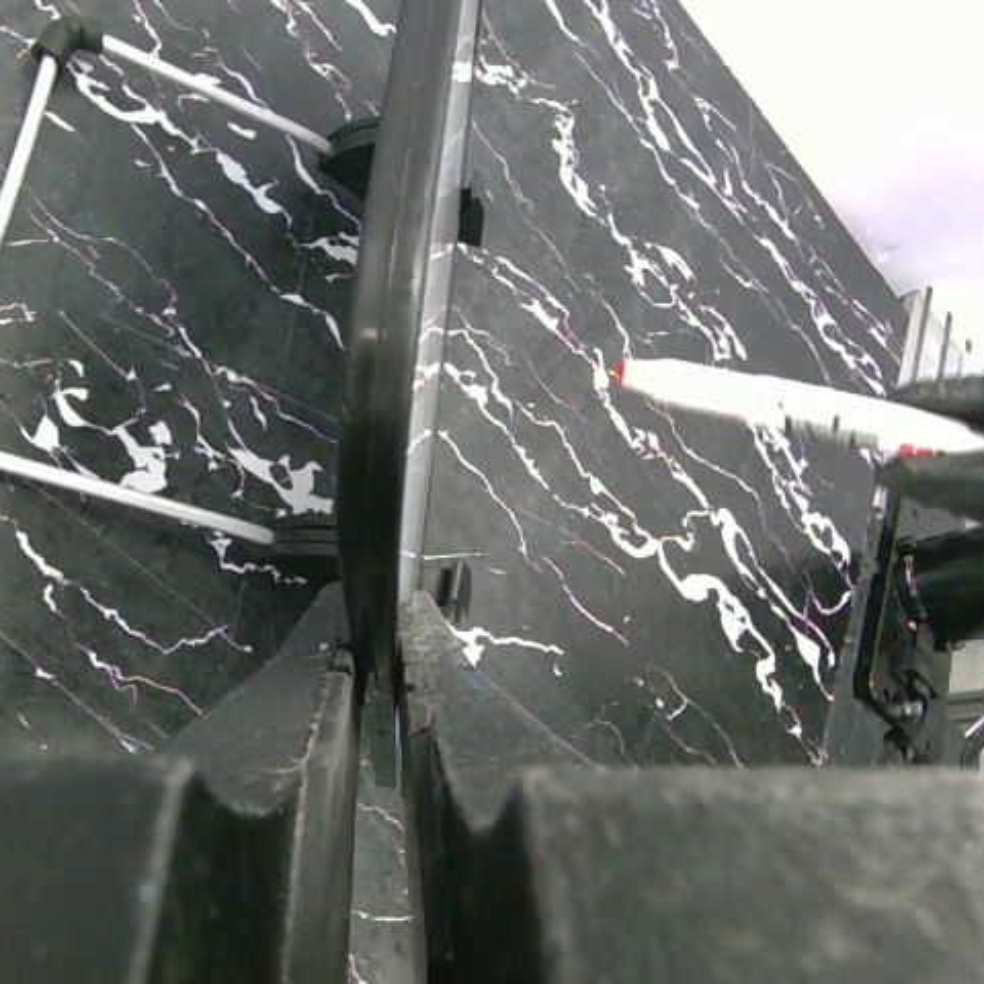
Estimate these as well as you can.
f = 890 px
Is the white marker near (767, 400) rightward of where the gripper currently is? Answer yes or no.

Yes

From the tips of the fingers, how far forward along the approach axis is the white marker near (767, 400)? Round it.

Still 5 cm.

